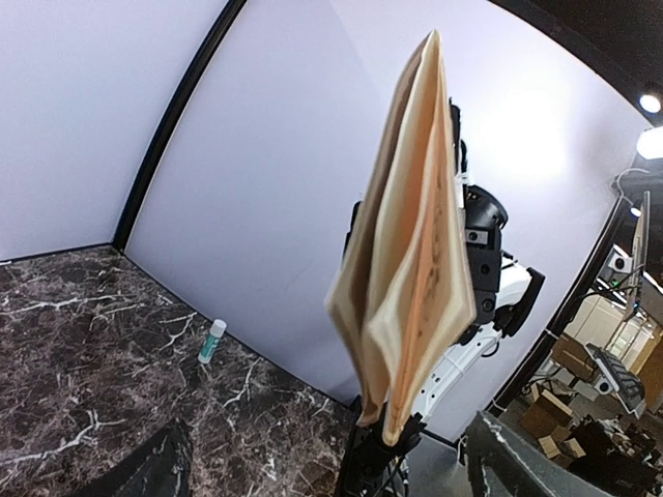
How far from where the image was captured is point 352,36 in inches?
27.00

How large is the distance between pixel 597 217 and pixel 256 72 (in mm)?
833

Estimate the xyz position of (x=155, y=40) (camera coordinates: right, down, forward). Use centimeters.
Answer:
(-35.2, -44.1, 60.4)

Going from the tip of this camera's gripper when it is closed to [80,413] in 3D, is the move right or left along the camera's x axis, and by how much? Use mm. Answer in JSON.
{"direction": "left", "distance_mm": 319}

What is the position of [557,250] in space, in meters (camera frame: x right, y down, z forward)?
(0.499, 0.000, 0.644)

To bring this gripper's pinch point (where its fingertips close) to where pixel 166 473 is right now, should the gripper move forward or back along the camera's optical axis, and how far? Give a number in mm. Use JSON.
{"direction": "back", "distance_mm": 17}

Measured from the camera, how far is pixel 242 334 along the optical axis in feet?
2.683

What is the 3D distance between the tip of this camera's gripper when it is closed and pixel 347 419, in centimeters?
64.9

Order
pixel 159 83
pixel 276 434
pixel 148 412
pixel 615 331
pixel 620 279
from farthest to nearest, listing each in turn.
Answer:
pixel 615 331 > pixel 159 83 > pixel 620 279 > pixel 276 434 > pixel 148 412

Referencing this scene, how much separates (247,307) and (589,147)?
0.859 metres

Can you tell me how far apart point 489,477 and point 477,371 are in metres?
0.736

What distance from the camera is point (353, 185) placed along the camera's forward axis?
2.410 ft

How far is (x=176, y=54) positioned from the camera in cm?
68.4

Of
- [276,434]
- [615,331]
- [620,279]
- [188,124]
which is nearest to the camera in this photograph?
[276,434]

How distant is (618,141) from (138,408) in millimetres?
1048

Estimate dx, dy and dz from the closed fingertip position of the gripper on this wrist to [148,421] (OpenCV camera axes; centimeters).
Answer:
(-24.6, 18.6, 32.4)

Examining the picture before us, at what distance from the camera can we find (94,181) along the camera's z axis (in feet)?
2.208

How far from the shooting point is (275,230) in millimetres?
772

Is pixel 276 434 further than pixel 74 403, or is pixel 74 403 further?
pixel 276 434

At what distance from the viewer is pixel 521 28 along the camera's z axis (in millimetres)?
597

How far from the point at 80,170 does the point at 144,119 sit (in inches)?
7.75

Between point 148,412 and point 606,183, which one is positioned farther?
point 606,183

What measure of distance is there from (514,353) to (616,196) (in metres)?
0.427

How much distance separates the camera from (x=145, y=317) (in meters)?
0.626

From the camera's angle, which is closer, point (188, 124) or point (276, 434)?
point (276, 434)

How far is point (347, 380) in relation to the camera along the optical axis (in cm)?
77.5

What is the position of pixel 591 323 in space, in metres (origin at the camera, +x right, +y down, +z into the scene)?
(3.781, 1.037, 3.957)
